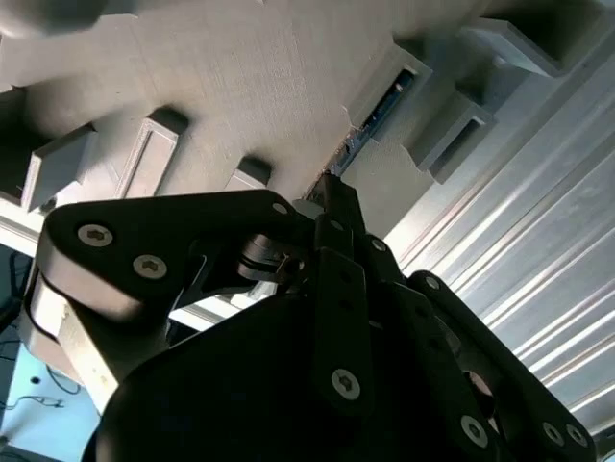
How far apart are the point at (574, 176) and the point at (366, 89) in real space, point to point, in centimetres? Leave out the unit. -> 12.4
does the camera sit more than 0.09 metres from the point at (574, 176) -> yes
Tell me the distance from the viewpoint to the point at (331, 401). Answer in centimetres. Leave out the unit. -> 6.2
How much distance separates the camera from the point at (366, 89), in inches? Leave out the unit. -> 6.4
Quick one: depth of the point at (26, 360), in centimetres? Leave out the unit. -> 143.9
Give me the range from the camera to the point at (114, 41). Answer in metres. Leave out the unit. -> 0.167
